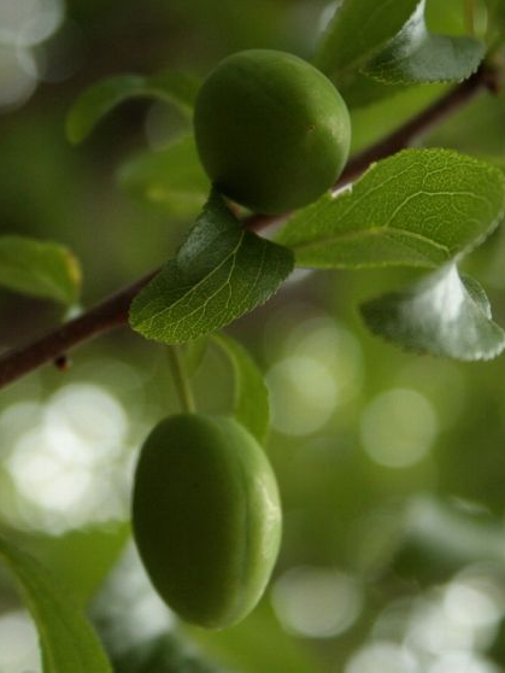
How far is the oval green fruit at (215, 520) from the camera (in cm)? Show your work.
Edge pixels: (206, 414), (206, 629)
True span ≈ 2.7 cm
Apparent span = 629 − 414 = 215 px
Focal length ≈ 3190 px
Distance = focal length × true span / apparent span = 3190 × 2.7 / 215 = 40.1 cm
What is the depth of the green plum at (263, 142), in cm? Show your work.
Edge pixels: (272, 50), (272, 216)
True span ≈ 2.0 cm
Apparent span = 216 − 50 = 166 px
Distance = focal length × true span / apparent span = 3190 × 2.0 / 166 = 38.4 cm
